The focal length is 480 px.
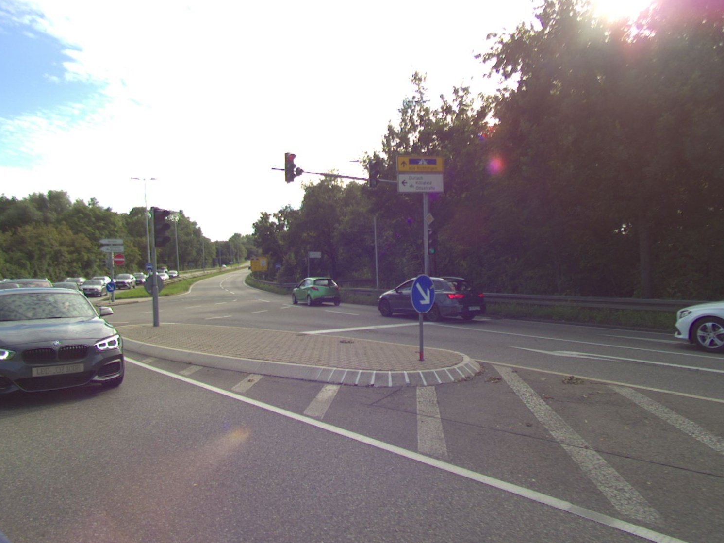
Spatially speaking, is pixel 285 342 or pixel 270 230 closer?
pixel 285 342

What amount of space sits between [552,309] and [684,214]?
5762 mm

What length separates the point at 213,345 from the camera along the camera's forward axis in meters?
9.75

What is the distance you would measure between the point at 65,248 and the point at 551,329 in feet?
281

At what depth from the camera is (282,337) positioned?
11173 mm

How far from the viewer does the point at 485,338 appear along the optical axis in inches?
454

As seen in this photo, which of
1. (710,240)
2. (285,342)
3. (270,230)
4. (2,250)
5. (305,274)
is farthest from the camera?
(2,250)

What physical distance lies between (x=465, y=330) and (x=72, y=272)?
8281 cm

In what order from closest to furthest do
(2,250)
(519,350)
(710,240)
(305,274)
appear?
1. (519,350)
2. (710,240)
3. (305,274)
4. (2,250)

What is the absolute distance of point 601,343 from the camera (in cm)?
1030

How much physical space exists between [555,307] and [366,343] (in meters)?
8.41

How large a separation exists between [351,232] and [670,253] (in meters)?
21.4

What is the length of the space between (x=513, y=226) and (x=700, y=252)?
10390 mm

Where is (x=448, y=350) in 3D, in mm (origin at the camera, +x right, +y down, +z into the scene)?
(1548, 1365, 8671)

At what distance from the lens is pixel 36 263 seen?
204ft

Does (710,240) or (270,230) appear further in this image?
(270,230)

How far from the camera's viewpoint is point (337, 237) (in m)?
42.2

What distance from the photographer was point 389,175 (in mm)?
25474

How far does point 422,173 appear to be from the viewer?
2364 cm

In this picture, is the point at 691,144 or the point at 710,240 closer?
the point at 691,144

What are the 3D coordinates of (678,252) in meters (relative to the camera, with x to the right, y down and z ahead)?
(12.10, -0.72, 18.76)

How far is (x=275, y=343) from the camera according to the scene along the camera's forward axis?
9.95 metres

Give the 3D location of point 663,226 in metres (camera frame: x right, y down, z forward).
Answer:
(10.38, -1.51, 16.85)
